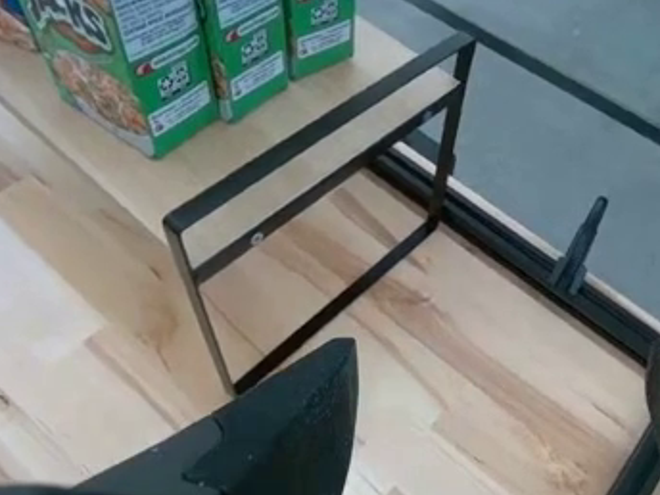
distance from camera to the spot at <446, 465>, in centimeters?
About 37.9 centimeters
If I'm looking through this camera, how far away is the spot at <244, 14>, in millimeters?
About 311 millimeters
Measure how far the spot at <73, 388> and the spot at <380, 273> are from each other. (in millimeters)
About 211 millimeters
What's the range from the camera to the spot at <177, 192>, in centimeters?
About 32.4 centimeters
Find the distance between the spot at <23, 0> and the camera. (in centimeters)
About 31.6 centimeters
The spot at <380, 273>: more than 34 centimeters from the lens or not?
Yep
